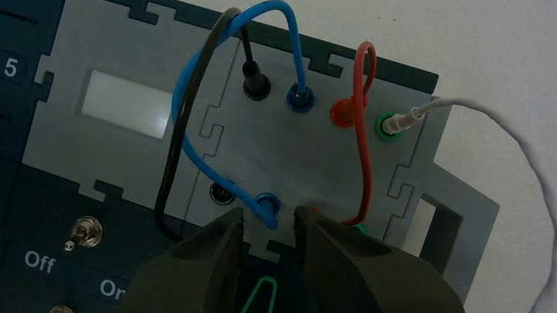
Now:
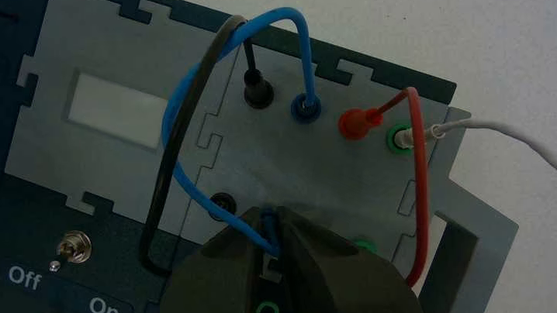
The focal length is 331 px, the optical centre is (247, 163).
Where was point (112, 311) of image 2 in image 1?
[121, 292]
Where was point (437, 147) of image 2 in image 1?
[423, 133]
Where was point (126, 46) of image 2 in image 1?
[134, 45]
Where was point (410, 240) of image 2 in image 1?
[399, 221]
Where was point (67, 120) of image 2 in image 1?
[80, 113]
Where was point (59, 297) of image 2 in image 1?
[71, 279]
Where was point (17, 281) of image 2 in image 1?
[32, 265]
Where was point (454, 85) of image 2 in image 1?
[436, 76]
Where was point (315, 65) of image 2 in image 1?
[308, 59]
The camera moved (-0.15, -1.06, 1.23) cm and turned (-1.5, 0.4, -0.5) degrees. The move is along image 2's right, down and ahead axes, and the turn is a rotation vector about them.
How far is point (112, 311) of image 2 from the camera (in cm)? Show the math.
Same point in image 1: (121, 292)
Lens distortion: small
With the camera's turn undone = (121, 292) rotated by (1.5, -0.4, 0.5) degrees = (119, 281)
Disparity in y = 281 − 311 = -30 px
Pixels from centre = 281 − 163 = 118 px
Depth = (focal length × move down − pixels from centre × move ahead) ÷ disparity = (331 × (-1.06) − 118 × 1.23) ÷ (-30) = (-350.86 − 145.14) ÷ (-30) = -496 ÷ (-30) = 16.5 cm
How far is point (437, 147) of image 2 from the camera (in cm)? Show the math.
Same point in image 1: (423, 133)
Lens distortion: small
With the camera's turn undone = (423, 133) rotated by (1.5, -0.4, 0.5) degrees = (421, 126)
Disparity in y = 126 − 147 = -21 px
Pixels from centre = 126 − 163 = -37 px
Depth = (focal length × move down − pixels from centre × move ahead) ÷ disparity = (331 × (-1.06) − (-37) × 1.23) ÷ (-21) = (-350.86 − (-45.51)) ÷ (-21) = -305.35 ÷ (-21) = 14.5 cm
